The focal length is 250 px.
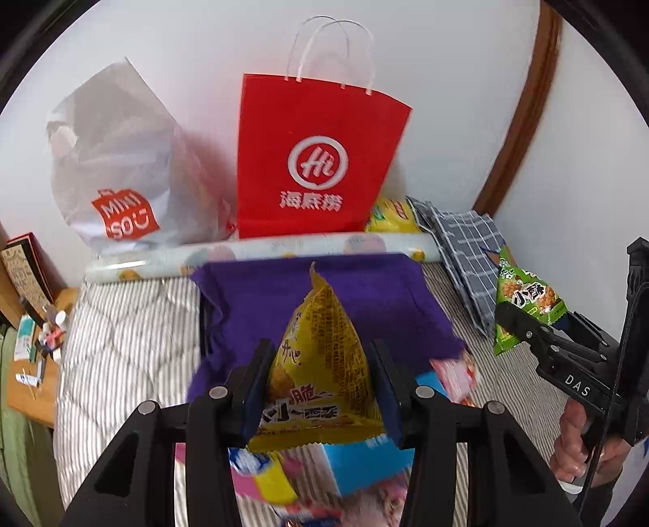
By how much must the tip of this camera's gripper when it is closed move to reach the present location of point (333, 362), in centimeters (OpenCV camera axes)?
(0.5, -0.6, -4.4)

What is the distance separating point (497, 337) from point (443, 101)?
507mm

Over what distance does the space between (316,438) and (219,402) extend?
61mm

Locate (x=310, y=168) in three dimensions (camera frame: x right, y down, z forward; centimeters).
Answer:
(-1.5, -16.2, 33.3)

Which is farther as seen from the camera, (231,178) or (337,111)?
(231,178)

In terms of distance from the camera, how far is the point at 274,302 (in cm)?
34.2

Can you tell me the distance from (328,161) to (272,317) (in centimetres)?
23.3

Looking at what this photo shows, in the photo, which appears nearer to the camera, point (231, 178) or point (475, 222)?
point (231, 178)

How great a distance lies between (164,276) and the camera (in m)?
0.321

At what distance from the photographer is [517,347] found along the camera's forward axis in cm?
38.1

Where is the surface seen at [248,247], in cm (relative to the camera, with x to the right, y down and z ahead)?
(-10.5, -5.0, 34.6)

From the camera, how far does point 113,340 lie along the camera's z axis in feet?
0.807

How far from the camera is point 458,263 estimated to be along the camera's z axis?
41.2 cm

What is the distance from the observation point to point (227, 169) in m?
0.399

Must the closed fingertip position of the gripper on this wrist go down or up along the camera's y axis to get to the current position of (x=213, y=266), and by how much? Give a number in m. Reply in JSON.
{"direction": "up", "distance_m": 0.056}

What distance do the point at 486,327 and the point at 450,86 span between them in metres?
0.502

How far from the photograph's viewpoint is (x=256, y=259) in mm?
346

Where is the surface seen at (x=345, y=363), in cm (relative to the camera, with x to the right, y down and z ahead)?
(0.9, 3.0, 8.8)

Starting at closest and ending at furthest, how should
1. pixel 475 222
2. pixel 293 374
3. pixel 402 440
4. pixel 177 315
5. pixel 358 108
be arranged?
1. pixel 402 440
2. pixel 293 374
3. pixel 358 108
4. pixel 177 315
5. pixel 475 222

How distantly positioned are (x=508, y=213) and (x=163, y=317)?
2.827 ft

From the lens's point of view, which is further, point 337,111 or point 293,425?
point 337,111

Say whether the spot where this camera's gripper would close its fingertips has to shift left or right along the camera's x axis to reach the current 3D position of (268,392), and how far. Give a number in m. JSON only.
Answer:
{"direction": "left", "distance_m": 0.020}

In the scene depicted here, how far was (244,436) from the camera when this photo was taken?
0.201 ft

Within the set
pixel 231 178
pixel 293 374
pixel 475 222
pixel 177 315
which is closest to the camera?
pixel 293 374

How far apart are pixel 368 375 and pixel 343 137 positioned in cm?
31.5

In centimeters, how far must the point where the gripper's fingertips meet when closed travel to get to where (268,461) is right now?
11.7

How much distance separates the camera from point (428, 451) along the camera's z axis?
4.8 cm
